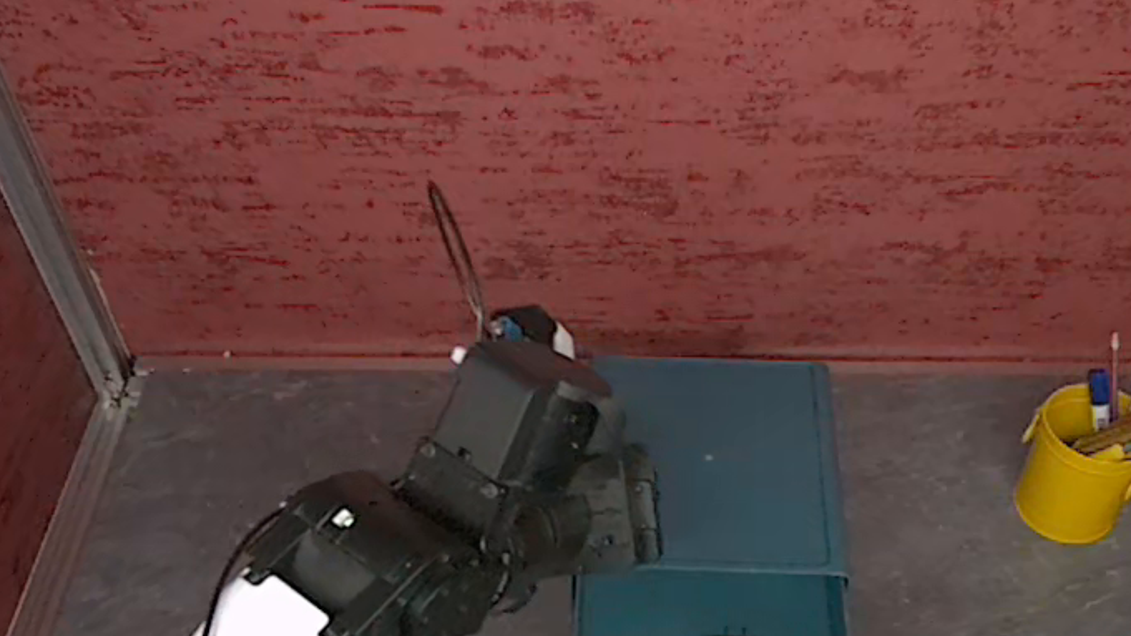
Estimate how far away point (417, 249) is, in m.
1.160
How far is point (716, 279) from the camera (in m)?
1.193
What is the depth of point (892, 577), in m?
1.079
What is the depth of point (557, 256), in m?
1.164
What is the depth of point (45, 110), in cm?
104.3
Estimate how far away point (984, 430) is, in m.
1.194
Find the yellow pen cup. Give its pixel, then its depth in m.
(1070, 494), 1.059 m
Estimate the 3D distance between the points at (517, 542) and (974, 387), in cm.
80.0
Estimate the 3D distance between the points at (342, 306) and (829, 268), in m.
0.488
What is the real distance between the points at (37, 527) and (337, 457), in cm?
29.3
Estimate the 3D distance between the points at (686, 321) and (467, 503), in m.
0.737
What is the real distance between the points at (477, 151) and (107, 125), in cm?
32.5
